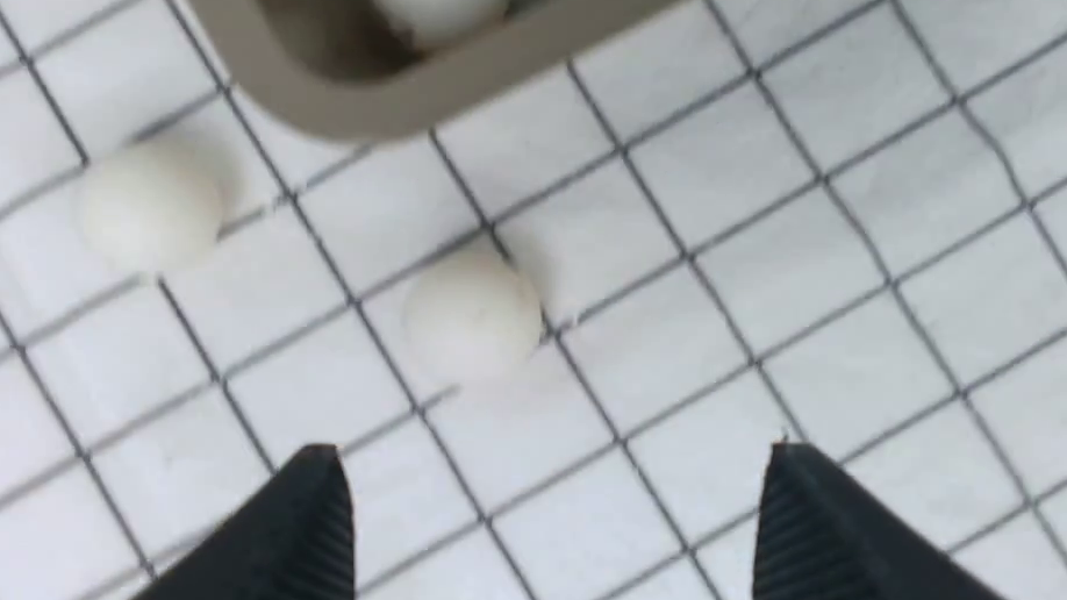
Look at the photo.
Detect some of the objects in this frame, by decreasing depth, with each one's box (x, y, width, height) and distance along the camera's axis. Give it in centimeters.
- white ball: [79, 142, 146, 132], 29.4 cm
- white ball: [403, 247, 140, 138], 28.6 cm

